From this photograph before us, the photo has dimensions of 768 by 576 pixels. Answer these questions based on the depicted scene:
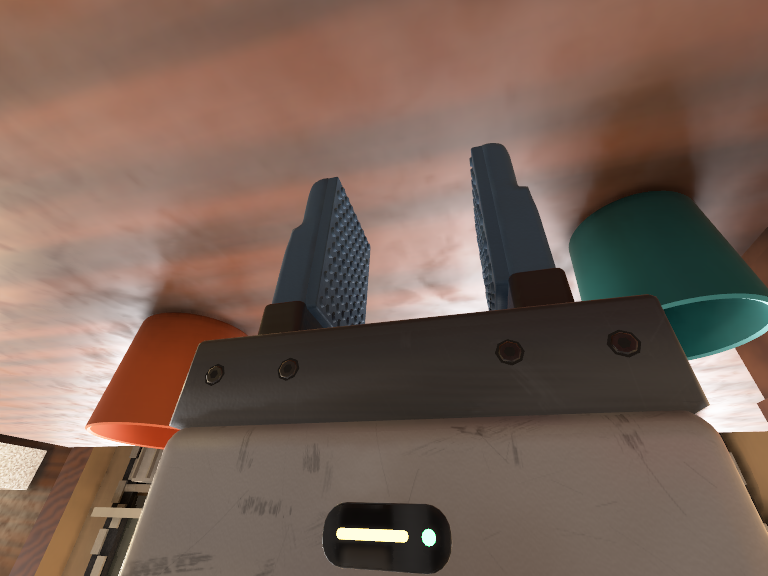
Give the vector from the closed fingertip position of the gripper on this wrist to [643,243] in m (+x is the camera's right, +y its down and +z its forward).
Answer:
(0.101, 0.011, 0.022)

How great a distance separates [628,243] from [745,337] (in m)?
0.065

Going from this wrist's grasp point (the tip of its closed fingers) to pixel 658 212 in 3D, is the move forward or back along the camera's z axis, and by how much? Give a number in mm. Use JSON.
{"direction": "forward", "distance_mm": 27}

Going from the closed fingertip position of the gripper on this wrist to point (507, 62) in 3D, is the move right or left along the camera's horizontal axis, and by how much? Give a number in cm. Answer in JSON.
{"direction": "right", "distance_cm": 3.3}

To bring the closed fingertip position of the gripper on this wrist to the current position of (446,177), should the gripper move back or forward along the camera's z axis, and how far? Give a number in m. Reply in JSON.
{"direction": "forward", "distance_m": 0.035}

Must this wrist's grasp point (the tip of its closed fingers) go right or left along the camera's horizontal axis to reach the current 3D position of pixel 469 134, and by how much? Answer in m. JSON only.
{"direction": "right", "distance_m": 0.025}

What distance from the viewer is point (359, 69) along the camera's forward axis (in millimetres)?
125

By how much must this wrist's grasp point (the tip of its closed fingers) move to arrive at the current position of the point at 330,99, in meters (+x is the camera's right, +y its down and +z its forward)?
(-0.031, -0.042, 0.007)

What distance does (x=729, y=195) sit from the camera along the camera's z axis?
16.5 centimetres

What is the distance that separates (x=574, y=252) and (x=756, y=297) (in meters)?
0.071

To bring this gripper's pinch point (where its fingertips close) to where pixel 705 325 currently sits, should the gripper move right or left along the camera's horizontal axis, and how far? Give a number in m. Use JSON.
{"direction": "right", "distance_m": 0.145}

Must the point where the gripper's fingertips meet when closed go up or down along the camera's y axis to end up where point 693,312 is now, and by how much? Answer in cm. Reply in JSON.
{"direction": "down", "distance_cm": 4.3}

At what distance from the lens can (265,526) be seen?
55 millimetres

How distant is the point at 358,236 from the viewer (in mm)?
131

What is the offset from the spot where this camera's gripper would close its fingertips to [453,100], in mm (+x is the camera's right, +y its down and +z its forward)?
(16, -41, 5)

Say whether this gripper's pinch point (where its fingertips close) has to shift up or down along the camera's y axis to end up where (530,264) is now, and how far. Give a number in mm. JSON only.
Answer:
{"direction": "down", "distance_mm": 25}

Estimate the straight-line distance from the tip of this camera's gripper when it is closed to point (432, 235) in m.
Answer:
0.069

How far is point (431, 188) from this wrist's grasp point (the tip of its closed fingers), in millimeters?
45

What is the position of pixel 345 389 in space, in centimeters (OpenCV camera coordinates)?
(-0.7, 1.9, 6.5)

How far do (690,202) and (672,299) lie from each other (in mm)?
61
